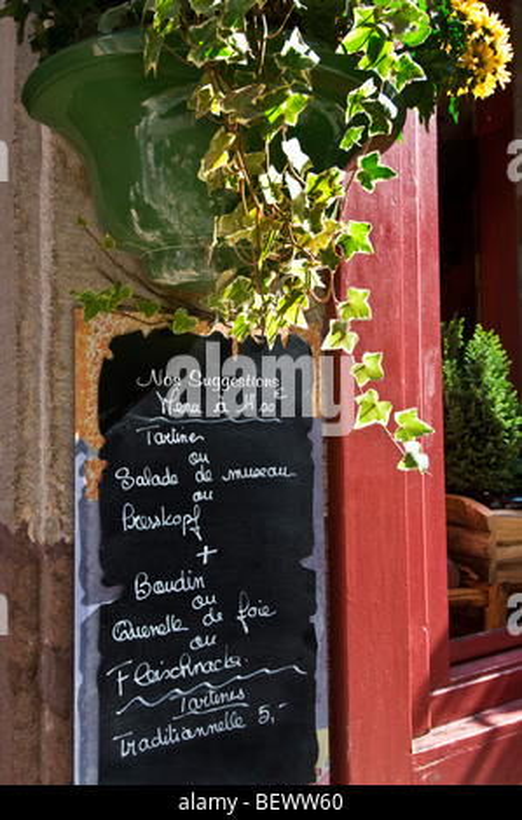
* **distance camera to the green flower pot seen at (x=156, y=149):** 5 feet
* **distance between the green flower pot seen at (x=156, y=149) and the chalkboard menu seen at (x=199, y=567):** 2 feet
